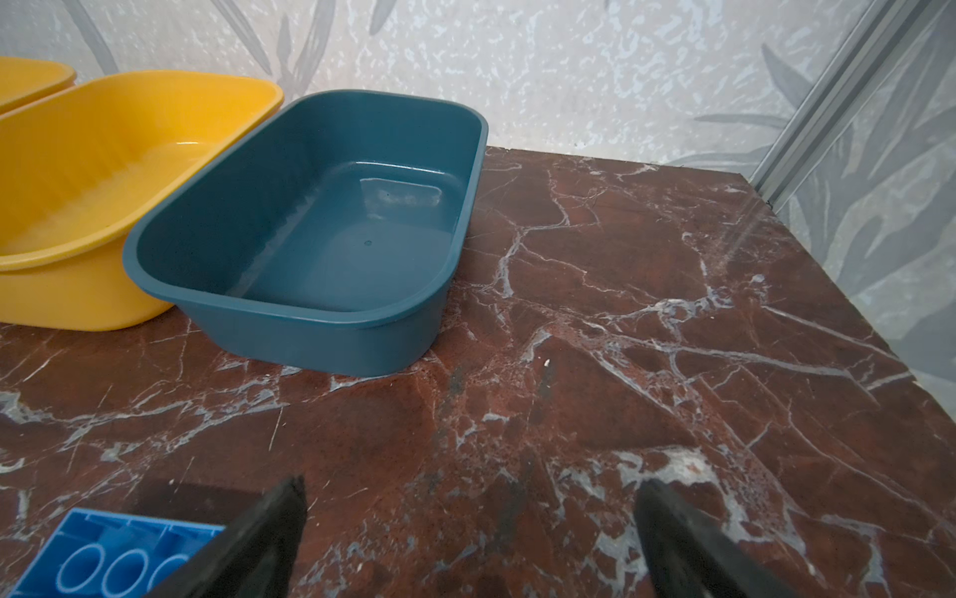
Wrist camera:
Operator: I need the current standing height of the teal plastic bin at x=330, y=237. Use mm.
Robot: approx. 67 mm
